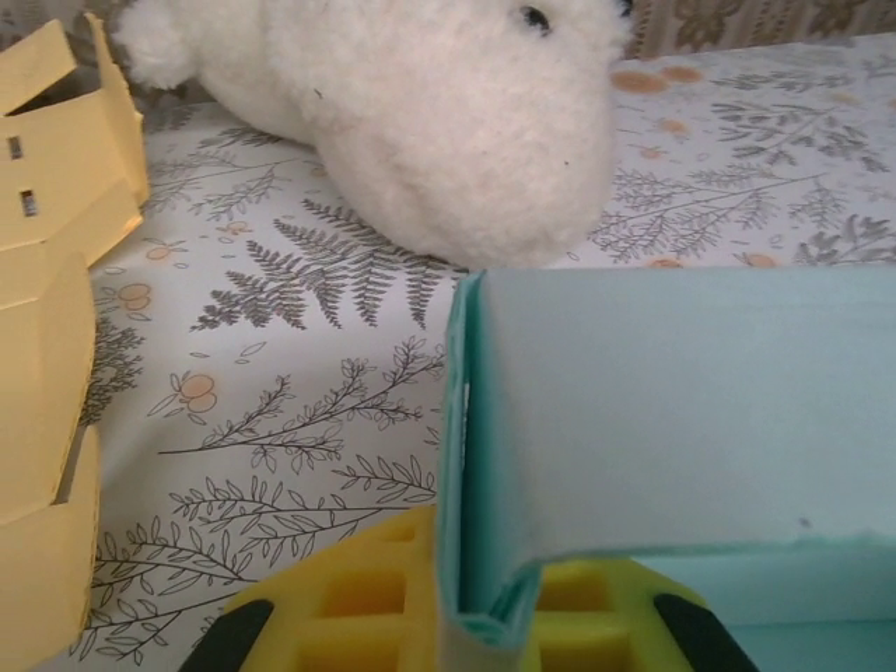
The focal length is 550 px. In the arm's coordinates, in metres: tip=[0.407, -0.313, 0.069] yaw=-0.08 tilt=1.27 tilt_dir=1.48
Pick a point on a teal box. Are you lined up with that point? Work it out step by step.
Teal box: pixel (692, 423)
Where the gripper would land if lowered straight down: (452, 637)
Gap right in the image ≈ 0.025 m
Gap up in the image ≈ -0.004 m
Image right, in the arm's axes = (cos(yaw), sin(yaw)) = (cos(-0.08), sin(-0.08)) = (0.997, -0.080)
Image up, in the arm's axes = (-sin(yaw), cos(yaw)) = (0.080, 0.997)
Move = gap right × image right + gap up × image up = 0.025 × (0.997, -0.080) + (-0.004) × (0.080, 0.997) = (0.025, -0.006) m
Target = tip + move = (0.407, -0.313) + (0.025, -0.006) = (0.432, -0.319) m
Distance to move = √(0.025² + (-0.006)²) = 0.026 m
Lined up (within 0.02 m)? 0.026 ≥ 0.02, so no
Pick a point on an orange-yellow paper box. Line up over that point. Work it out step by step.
Orange-yellow paper box: pixel (73, 164)
Where the gripper would land if lowered straight down: (452, 637)
Gap right in the image ≈ -0.179 m
Gap up in the image ≈ 0.194 m
Image right, in the arm's axes = (cos(yaw), sin(yaw)) = (cos(-0.08), sin(-0.08)) = (0.997, -0.080)
Image up, in the arm's axes = (-sin(yaw), cos(yaw)) = (0.080, 0.997)
Move = gap right × image right + gap up × image up = -0.179 × (0.997, -0.080) + 0.194 × (0.080, 0.997) = (-0.163, 0.208) m
Target = tip + move = (0.407, -0.313) + (-0.163, 0.208) = (0.244, -0.105) m
Distance to move = √((-0.163)² + 0.208²) = 0.264 m
Already lined up (within 0.02 m)? 0.264 ≥ 0.02, so no
